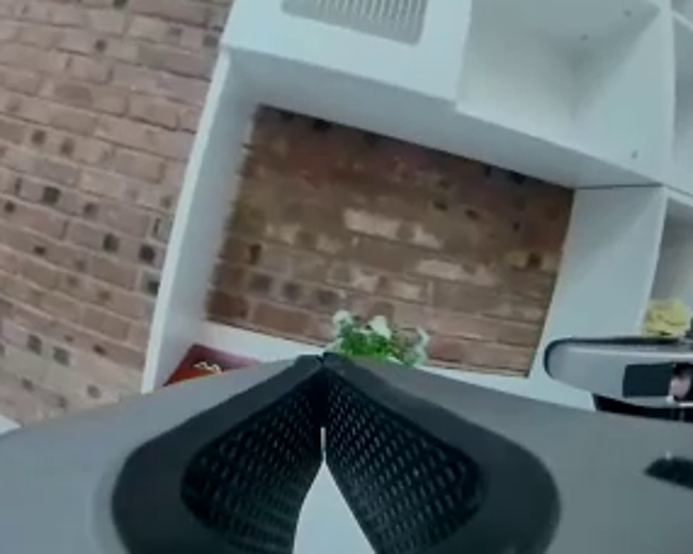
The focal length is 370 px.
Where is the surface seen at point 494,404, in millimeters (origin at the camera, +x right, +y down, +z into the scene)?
(39, 34, 97)

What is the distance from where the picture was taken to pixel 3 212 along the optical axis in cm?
63.9

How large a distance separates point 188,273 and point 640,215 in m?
0.723

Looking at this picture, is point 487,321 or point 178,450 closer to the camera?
point 178,450

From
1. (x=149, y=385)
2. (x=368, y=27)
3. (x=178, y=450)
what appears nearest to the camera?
(x=178, y=450)

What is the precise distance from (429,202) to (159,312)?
0.552 metres

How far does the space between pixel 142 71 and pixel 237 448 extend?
0.811 metres

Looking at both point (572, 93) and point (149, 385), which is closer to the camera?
point (149, 385)

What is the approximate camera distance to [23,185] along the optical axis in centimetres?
63.3

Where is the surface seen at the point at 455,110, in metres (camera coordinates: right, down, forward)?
(0.144, -0.205, 0.428)

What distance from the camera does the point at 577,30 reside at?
584mm

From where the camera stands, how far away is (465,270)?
0.795 metres

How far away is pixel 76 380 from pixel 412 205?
863 millimetres

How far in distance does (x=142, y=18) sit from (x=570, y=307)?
107.9 cm

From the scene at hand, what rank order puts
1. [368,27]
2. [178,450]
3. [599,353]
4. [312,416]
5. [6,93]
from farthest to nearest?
[6,93] > [368,27] > [599,353] > [312,416] > [178,450]

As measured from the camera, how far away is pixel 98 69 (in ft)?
1.959

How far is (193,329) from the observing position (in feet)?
2.067

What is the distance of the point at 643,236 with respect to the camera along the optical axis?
53.4 cm

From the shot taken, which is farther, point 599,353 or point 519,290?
point 519,290

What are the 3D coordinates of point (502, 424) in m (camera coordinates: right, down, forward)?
(0.037, 0.036, 0.087)

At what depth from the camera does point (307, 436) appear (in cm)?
11.2

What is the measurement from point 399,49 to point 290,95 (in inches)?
8.42

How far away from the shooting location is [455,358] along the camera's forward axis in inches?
32.98
